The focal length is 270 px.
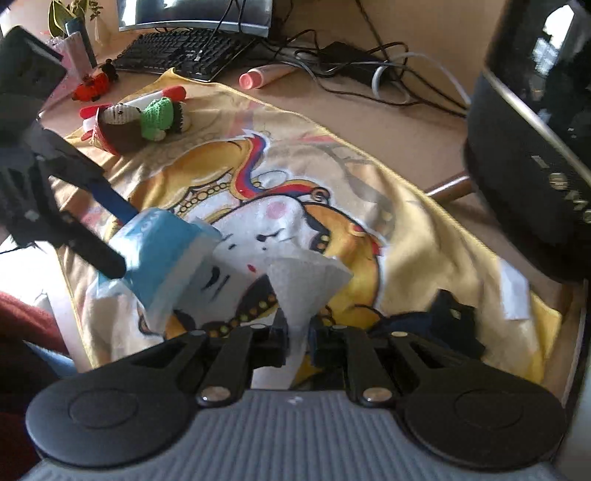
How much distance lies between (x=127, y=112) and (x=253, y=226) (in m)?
0.219

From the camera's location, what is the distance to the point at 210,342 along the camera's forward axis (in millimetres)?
83

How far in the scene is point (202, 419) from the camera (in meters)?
0.046

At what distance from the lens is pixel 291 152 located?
0.918ft

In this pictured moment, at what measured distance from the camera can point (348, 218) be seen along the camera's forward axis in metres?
0.236

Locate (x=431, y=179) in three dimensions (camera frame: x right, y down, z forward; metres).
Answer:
(0.146, -0.073, 0.266)

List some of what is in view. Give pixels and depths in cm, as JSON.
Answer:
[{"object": "crochet toy", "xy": [148, 118], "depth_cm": 27.3}, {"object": "white wipe", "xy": [307, 274], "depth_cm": 11.5}, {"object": "keyboard", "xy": [177, 56], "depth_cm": 39.9}, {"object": "pink tube", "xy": [259, 78], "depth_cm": 34.5}]

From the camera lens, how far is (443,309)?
0.177 metres

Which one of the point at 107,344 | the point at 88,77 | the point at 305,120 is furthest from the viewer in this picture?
the point at 88,77

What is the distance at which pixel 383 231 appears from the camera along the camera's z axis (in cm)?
22.8

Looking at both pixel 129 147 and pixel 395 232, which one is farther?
pixel 129 147

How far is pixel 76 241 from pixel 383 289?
0.675 ft

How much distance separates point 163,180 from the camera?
26.3 cm

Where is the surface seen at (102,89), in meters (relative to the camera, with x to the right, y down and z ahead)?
(-0.408, -0.333, 0.407)

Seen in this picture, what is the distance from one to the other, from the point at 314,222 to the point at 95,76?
0.577 metres

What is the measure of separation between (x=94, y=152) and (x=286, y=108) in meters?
0.281

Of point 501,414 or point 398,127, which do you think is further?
point 398,127

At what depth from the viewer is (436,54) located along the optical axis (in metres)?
0.294
